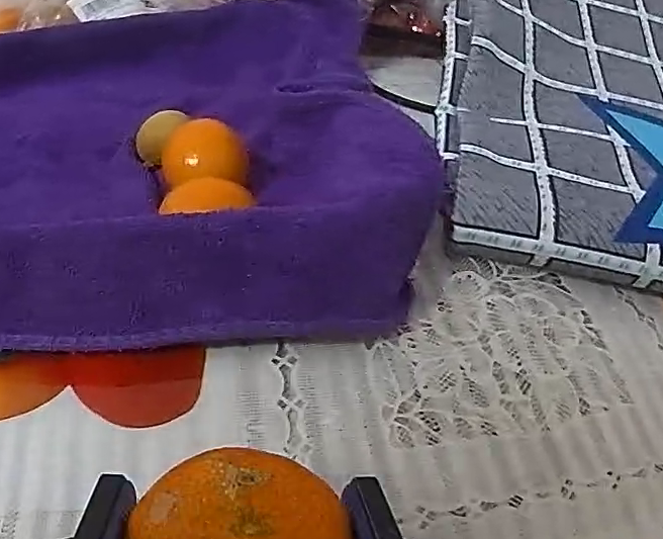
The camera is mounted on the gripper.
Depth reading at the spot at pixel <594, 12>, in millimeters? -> 320
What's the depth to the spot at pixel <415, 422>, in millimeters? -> 162
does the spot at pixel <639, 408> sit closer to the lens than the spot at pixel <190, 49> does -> yep
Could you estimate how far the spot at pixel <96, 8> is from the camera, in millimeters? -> 343
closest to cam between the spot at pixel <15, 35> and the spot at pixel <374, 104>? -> spot at pixel <374, 104>
